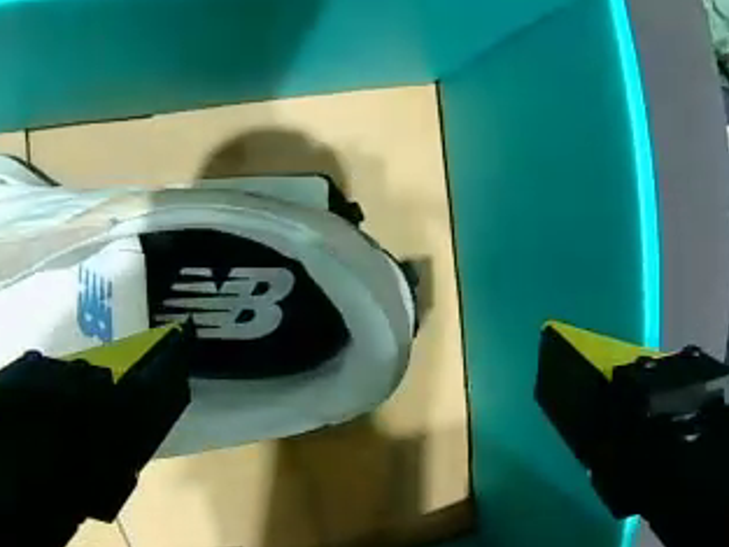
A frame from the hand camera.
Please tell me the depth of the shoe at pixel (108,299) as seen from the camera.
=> Around 149 millimeters
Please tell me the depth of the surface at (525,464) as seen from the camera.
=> Around 223 millimeters
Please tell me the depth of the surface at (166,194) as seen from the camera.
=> Around 142 millimeters
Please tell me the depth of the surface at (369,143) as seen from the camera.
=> Around 235 millimeters
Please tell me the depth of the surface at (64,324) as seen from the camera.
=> Around 144 millimeters
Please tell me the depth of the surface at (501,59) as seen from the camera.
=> Around 177 millimeters
